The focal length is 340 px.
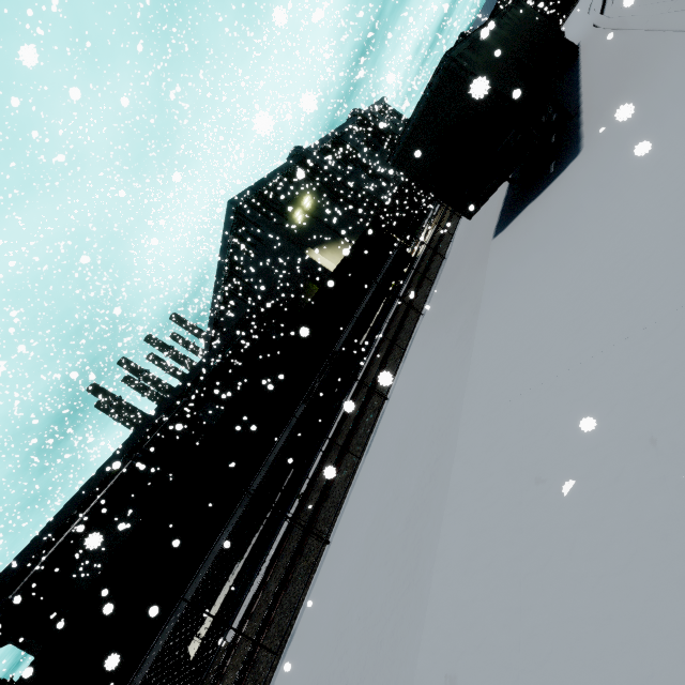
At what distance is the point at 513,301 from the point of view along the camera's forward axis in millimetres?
6230

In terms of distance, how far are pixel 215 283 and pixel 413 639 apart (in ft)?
125

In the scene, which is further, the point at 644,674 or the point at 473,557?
the point at 473,557

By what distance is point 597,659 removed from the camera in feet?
7.00

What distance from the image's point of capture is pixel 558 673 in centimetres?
227

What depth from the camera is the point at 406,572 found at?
510 centimetres

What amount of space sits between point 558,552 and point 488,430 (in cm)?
189

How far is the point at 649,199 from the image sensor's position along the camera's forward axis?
4.43m

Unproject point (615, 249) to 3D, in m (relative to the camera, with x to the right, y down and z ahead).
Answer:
(3.52, -1.19, 4.41)

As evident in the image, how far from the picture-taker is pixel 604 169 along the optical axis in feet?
20.1

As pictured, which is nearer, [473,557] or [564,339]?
[473,557]

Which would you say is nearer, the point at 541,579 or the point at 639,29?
the point at 541,579

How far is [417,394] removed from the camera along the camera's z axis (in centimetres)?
833

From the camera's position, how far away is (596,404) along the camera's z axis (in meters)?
3.28

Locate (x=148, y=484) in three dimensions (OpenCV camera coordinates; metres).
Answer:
(-13.72, 10.02, 24.19)

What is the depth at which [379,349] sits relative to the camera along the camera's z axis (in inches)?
616

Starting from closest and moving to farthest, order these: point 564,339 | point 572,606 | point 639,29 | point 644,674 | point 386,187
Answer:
point 644,674 < point 572,606 < point 564,339 < point 639,29 < point 386,187

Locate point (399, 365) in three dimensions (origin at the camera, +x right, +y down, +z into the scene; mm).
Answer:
(1881, 756, 11250)

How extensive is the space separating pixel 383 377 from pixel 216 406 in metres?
20.1

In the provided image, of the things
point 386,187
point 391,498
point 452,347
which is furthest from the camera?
point 386,187

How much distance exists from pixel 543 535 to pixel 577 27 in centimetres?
2997

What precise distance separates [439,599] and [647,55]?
1145cm

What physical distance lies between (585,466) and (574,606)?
1080 mm
